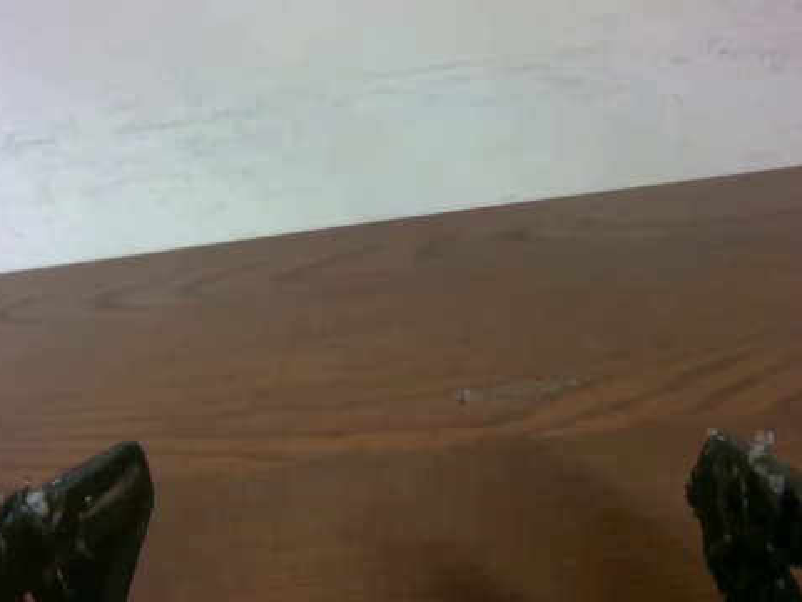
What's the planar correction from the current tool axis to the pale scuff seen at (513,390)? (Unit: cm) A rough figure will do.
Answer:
right: 7 cm and down: 13 cm
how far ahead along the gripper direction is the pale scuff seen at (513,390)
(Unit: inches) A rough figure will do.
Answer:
9 in
